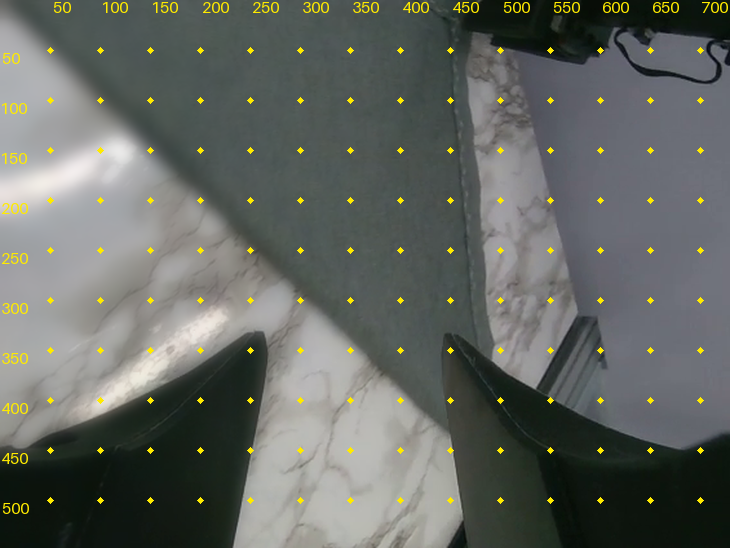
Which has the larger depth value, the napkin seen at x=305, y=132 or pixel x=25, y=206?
the napkin seen at x=305, y=132
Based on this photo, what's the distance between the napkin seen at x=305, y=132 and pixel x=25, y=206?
about 172 millimetres
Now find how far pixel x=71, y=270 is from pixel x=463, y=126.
about 363 millimetres
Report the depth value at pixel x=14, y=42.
about 220 millimetres
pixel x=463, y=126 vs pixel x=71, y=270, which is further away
pixel x=463, y=126
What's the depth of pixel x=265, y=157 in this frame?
about 312 millimetres
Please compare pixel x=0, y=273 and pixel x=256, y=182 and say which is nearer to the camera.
pixel x=0, y=273
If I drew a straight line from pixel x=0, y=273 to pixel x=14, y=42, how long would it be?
about 100 millimetres
